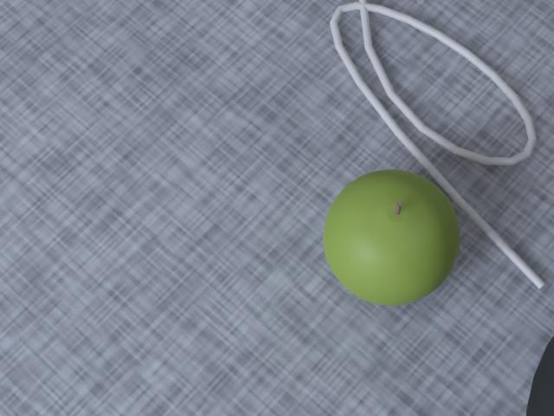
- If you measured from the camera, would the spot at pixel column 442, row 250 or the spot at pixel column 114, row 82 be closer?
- The spot at pixel column 442, row 250
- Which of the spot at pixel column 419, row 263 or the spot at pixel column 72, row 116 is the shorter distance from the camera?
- The spot at pixel column 419, row 263
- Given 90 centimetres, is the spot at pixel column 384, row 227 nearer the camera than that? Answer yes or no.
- Yes
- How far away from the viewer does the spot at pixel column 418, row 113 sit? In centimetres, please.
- 57.7 centimetres
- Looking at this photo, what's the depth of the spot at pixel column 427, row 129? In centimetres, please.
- 56.8 centimetres
